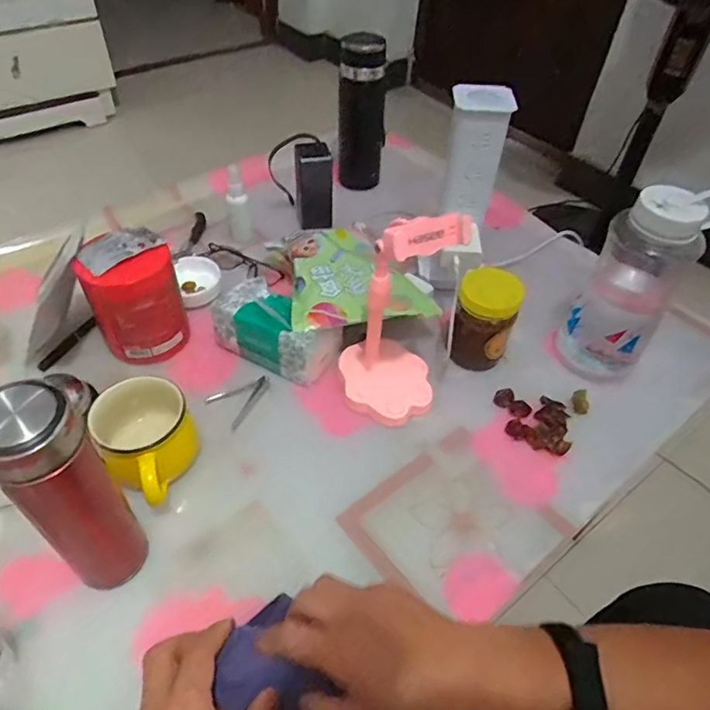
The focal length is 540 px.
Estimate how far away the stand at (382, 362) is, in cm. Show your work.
Opposite edges: (427, 216), (377, 421)
Actual span ≈ 21.8 cm
Apparent span = √((427 − 377)² + (421 − 216)²) = 211 px
Distance from the camera = focal length × actual span ÷ apparent span = 540 × 21.8 ÷ 211 = 55.8 cm
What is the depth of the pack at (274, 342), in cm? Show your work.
Opposite edges: (218, 298), (327, 367)
Actual span ≈ 16.0 cm
Apparent span = √((327 − 218)² + (367 − 298)²) = 129 px
Distance from the camera = focal length × actual span ÷ apparent span = 540 × 16.0 ÷ 129 = 67.0 cm
